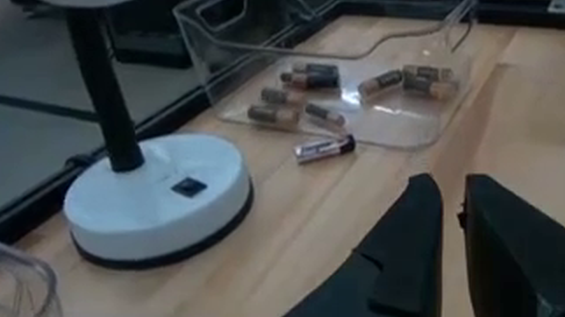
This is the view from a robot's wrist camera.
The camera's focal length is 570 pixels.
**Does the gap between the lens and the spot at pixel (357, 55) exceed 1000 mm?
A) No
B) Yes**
A) No

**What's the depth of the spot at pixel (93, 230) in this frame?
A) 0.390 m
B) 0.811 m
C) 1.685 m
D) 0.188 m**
A) 0.390 m

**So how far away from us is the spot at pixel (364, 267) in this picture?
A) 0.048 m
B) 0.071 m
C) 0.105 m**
B) 0.071 m

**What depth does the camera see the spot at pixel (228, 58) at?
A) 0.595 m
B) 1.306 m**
A) 0.595 m

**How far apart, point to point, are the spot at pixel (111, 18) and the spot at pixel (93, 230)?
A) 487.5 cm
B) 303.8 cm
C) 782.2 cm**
B) 303.8 cm

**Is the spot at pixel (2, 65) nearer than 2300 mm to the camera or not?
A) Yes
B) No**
B) No

